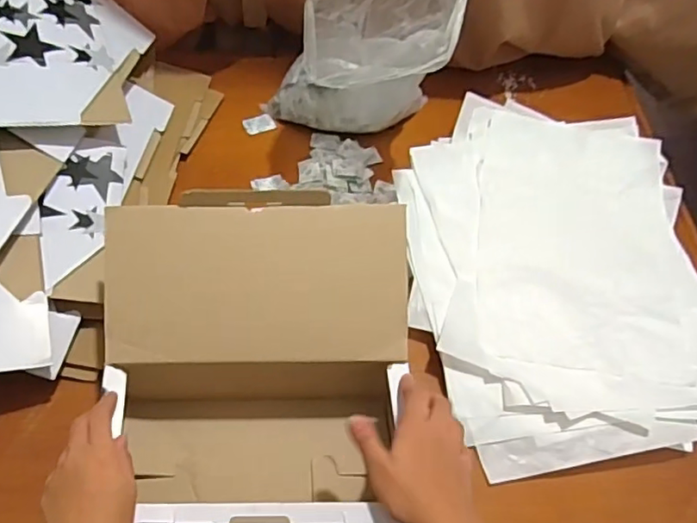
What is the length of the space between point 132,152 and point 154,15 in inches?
9.52

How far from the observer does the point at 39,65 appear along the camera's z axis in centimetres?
61.2

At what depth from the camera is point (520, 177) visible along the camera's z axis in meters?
0.800

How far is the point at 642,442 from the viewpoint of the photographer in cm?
60.5

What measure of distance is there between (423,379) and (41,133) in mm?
501

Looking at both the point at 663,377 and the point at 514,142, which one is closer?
the point at 663,377

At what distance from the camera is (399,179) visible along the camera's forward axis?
0.748m

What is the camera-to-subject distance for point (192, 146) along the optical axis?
77.4 cm

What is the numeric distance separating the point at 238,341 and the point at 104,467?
180 millimetres

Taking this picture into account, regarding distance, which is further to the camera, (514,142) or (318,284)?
(514,142)

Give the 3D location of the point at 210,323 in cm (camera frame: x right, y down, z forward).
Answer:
(-13.4, 6.1, 53.6)

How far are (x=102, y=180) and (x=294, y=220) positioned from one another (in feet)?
0.828

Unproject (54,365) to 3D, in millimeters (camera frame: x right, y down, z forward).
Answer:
(-305, 108, 545)

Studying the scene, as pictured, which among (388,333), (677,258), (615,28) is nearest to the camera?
(388,333)

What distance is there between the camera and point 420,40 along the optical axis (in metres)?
0.616

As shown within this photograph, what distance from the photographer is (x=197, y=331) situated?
0.533 m

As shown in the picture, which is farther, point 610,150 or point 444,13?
point 610,150

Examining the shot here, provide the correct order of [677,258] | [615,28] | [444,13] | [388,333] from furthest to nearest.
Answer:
[615,28] > [677,258] > [444,13] > [388,333]

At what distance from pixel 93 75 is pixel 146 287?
292 millimetres

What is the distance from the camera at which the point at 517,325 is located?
0.659m

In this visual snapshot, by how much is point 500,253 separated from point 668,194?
0.233m

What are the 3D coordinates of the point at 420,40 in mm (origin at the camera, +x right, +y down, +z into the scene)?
(63, -212, 615)

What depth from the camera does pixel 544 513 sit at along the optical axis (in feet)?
1.959
